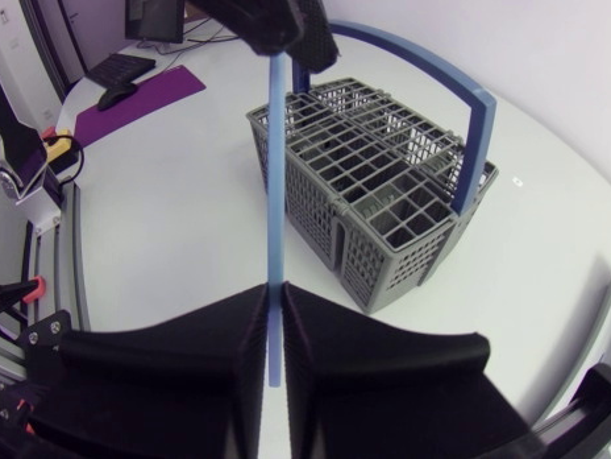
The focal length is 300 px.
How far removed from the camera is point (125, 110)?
1.921 ft

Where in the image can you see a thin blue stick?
(274, 187)

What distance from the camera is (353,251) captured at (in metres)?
0.230

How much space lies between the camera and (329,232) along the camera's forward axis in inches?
10.02

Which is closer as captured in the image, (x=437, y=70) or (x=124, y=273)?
(x=437, y=70)

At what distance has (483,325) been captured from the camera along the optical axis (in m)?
0.263

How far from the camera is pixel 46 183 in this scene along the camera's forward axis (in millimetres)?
309

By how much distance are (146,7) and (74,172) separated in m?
0.774

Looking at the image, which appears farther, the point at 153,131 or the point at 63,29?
the point at 63,29

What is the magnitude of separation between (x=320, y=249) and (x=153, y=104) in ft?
1.798

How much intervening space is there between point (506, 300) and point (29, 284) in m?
0.557

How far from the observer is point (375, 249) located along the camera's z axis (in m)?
0.197

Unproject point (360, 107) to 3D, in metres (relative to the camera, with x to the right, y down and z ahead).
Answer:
(0.059, -0.126, 0.291)

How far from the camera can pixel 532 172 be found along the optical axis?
39.3 centimetres

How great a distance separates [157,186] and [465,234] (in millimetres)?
434

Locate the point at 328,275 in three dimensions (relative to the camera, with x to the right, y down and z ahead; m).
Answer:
(0.024, 0.048, 0.313)

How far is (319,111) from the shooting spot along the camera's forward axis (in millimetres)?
288

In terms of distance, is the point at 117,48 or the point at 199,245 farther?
the point at 117,48
